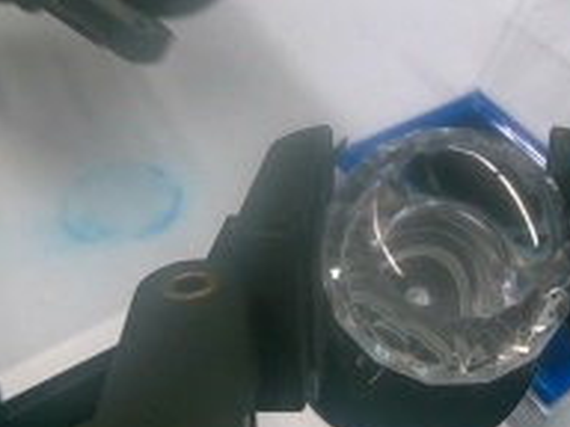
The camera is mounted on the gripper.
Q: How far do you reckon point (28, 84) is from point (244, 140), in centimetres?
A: About 11.5 cm, straight-line.
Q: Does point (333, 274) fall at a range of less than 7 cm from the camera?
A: no
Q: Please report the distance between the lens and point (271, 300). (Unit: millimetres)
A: About 79 mm.
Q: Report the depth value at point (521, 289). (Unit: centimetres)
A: 8.2 cm or so.
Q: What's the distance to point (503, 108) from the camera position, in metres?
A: Point (503, 108) sits about 0.291 m away.
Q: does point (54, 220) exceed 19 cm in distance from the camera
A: yes
